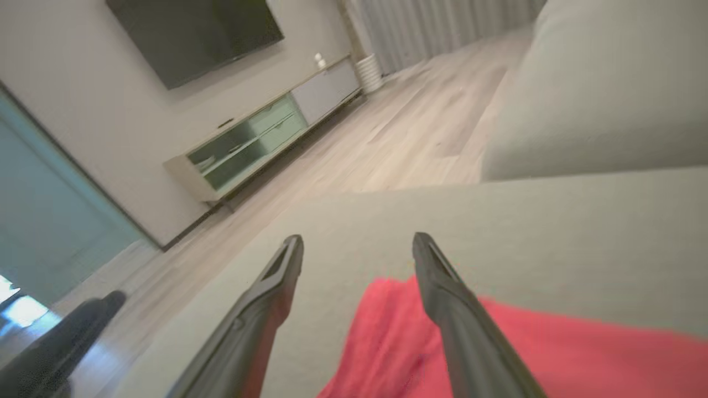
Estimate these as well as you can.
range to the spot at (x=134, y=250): 2426 mm
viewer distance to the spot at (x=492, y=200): 308 mm
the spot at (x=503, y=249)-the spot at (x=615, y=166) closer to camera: the spot at (x=503, y=249)
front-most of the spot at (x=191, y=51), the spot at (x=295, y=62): the spot at (x=191, y=51)
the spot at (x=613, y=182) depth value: 255 mm
